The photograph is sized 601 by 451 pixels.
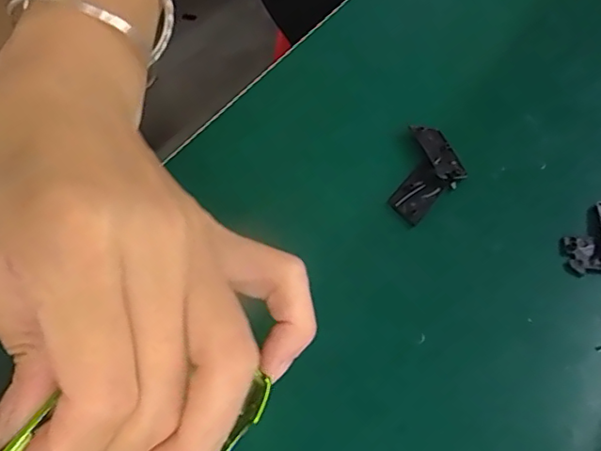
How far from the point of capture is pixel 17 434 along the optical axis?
155mm

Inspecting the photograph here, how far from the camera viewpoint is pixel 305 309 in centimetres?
18.2

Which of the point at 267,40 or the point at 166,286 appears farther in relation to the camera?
the point at 267,40

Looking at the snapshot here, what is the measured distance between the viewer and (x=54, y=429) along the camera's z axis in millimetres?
143

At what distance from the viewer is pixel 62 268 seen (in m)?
0.133

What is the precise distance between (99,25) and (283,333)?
13.2 centimetres

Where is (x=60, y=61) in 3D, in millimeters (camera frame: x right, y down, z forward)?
(-79, -54, 187)

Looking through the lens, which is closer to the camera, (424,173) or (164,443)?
(164,443)

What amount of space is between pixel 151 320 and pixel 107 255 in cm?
2.2

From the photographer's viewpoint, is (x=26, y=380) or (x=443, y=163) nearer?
(x=26, y=380)

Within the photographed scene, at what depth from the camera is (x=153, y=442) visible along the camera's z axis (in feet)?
0.502

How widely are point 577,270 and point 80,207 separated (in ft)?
0.656

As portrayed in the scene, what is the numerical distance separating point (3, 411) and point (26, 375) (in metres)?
0.011

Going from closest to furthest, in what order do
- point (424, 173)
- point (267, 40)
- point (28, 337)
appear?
point (28, 337) → point (424, 173) → point (267, 40)

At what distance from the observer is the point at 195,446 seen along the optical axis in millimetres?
153

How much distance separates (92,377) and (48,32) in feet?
0.404

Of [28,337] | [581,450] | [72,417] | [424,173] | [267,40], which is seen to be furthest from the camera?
[267,40]

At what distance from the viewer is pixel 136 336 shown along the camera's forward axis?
0.482 ft

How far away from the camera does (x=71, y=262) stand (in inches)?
5.25

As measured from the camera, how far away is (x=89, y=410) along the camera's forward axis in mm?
138

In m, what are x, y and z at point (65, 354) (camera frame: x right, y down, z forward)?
(-0.057, 0.031, 0.137)

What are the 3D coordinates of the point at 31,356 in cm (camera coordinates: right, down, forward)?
(-7.5, 3.7, 16.0)
